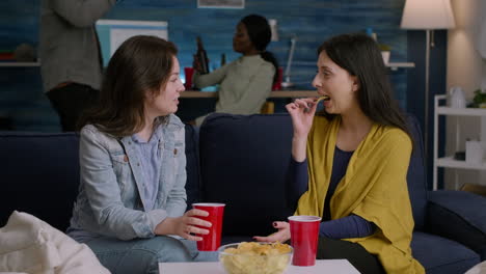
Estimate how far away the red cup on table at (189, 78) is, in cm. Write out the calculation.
Endpoints: (188, 66), (188, 90)
True size ≈ 17.2 cm
Apparent size = 90 - 66 = 24 px
Focal length ≈ 720 px
Depth = focal length · true size / apparent size = 720 · 17.2 / 24 = 516.0 cm
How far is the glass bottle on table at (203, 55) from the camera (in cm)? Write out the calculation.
Endpoints: (198, 36), (205, 73)
True size ≈ 27.4 cm
Apparent size = √((205 - 198)² + (73 - 36)²) = 38 px
Depth = focal length · true size / apparent size = 720 · 27.4 / 38 = 519.2 cm
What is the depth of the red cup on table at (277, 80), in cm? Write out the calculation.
Endpoints: (279, 66), (277, 90)
True size ≈ 17.3 cm
Apparent size = √((279 - 277)² + (90 - 66)²) = 24 px
Depth = focal length · true size / apparent size = 720 · 17.3 / 24 = 519.0 cm
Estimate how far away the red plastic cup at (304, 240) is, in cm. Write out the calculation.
Endpoints: (304, 215), (302, 266)
True size ≈ 11.0 cm
Apparent size = √((304 - 302)² + (266 - 215)²) = 51 px
Depth = focal length · true size / apparent size = 720 · 11.0 / 51 = 155.3 cm
